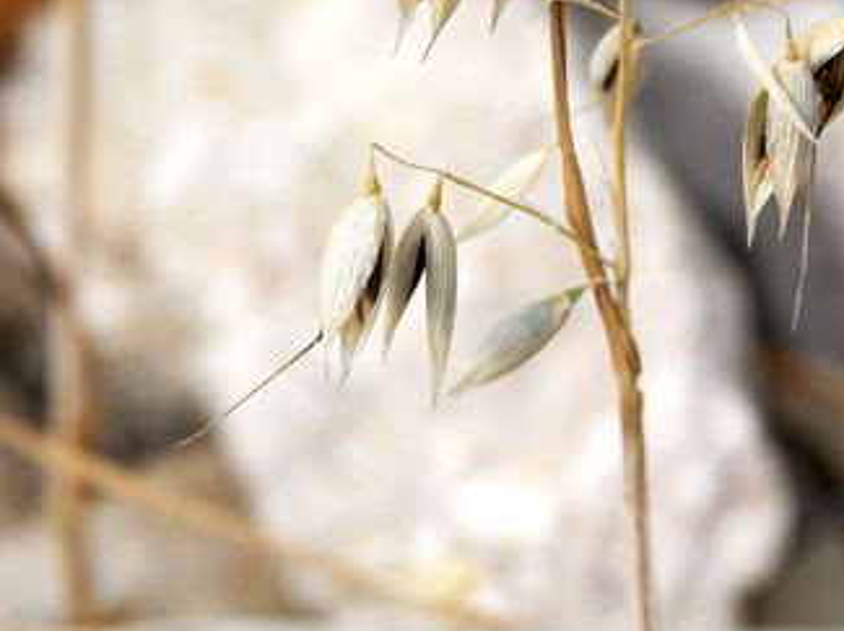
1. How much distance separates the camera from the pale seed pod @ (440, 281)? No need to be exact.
Estimated at 0.16 m.
